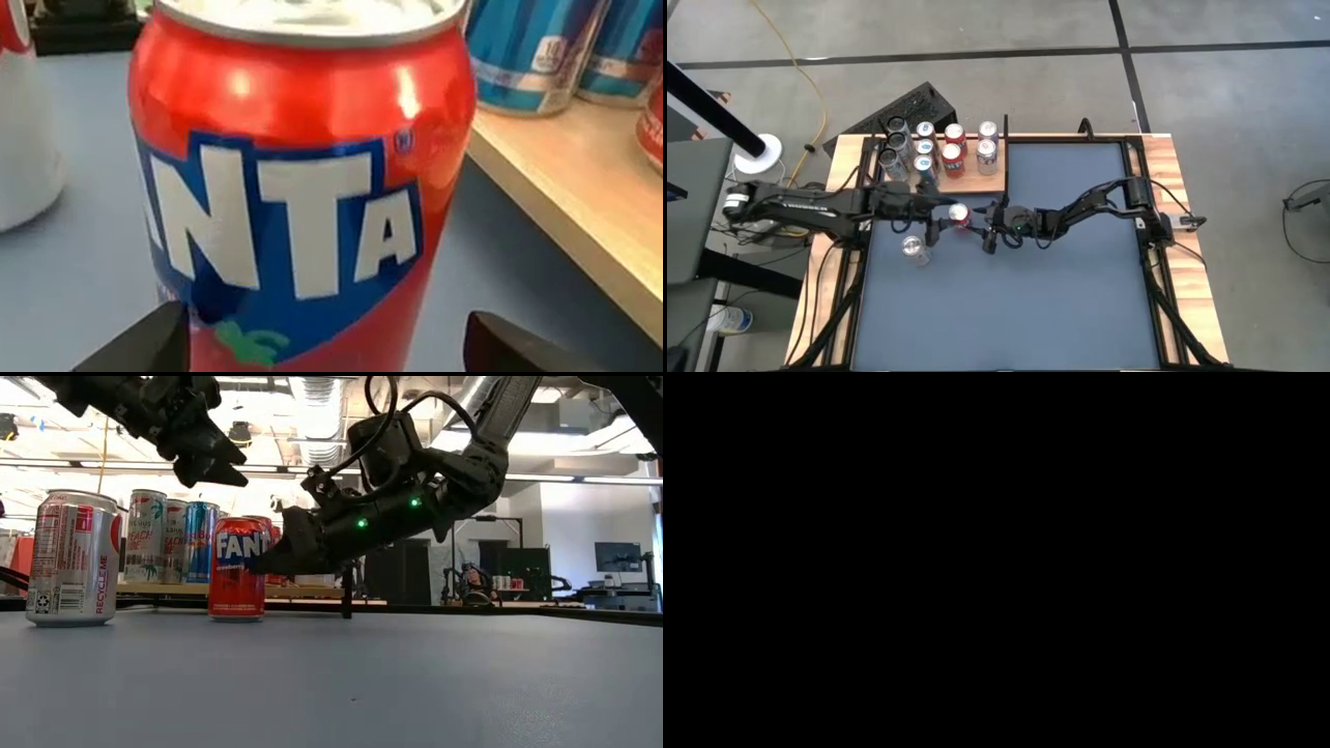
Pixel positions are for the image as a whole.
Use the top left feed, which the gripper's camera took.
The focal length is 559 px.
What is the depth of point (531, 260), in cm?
22.8
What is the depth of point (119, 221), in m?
0.236
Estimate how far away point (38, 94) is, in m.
0.214
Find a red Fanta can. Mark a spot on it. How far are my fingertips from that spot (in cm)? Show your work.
Where the fingertips would meet: at (335, 334), depth ~ 10.9 cm
Red Fanta can: at (304, 205), depth ~ 9.2 cm
Ahead = object depth - fingertip depth = 9.2 - 10.9 = -1.7 cm
Right of the fingertips ~ -0.7 cm
Down from the fingertips ~ -2.4 cm
Total distance = sqrt(ahead**2 + right**2 + down**2) = sqrt((-1.7)**2 + (-0.7)**2 + (-2.4)**2) = 3.0 cm
